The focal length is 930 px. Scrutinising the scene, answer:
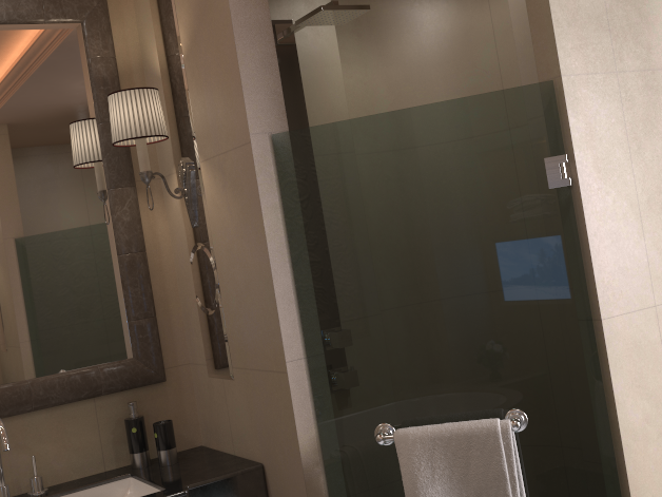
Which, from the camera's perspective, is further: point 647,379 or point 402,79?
point 402,79

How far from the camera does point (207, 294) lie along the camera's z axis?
2983 mm

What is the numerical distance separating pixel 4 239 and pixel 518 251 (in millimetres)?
3566

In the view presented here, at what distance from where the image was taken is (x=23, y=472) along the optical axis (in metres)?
2.93

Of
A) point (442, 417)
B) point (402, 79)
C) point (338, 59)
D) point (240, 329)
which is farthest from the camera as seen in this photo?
point (442, 417)

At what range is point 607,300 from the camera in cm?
240

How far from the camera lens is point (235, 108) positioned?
2621mm

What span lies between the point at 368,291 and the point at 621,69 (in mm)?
3149

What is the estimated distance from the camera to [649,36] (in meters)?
2.56

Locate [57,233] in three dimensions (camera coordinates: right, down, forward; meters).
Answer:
(-0.88, -0.05, 3.01)

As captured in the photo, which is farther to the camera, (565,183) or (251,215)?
(251,215)

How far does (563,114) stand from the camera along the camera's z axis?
94.3 inches

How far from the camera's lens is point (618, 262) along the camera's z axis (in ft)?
7.98

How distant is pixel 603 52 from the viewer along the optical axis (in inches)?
97.0

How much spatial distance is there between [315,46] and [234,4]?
101 cm

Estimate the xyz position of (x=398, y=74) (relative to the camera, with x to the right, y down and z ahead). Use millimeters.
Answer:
(280, -717, 3827)

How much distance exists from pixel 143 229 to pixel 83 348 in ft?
1.45

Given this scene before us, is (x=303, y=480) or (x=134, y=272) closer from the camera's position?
(x=303, y=480)

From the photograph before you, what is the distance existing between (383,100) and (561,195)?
1880mm

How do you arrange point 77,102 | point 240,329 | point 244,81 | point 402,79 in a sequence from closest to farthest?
point 244,81 < point 240,329 < point 77,102 < point 402,79

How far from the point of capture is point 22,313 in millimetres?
2940

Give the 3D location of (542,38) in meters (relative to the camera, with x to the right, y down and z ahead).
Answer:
(0.55, -0.55, 2.42)

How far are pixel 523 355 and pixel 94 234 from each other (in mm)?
3258
